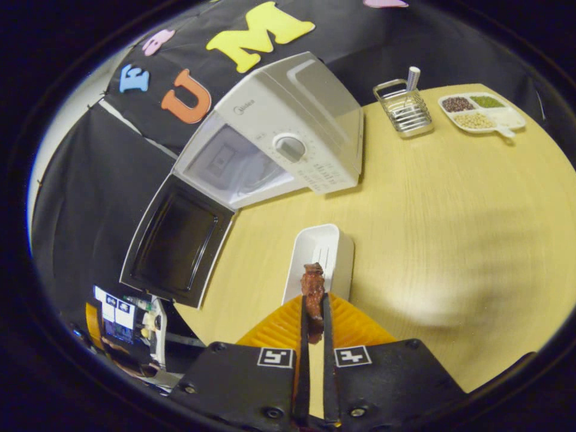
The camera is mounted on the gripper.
[INFO] proximity winner pixel (x=420, y=263) vs pixel (x=445, y=126): Pixel (x=420, y=263)
[INFO] proximity winner the white microwave oven located at (x=287, y=135) vs pixel (x=209, y=270): The white microwave oven located at (x=287, y=135)
[INFO] proximity winner pixel (x=407, y=95) vs pixel (x=222, y=336): Pixel (x=407, y=95)
[INFO] depth at pixel (x=338, y=288): 18.9 cm
[INFO] viewer distance to pixel (x=294, y=124): 20.1 cm
[INFO] pixel (x=407, y=95) → the white microwave oven located at (x=287, y=135) length: 21.6 cm
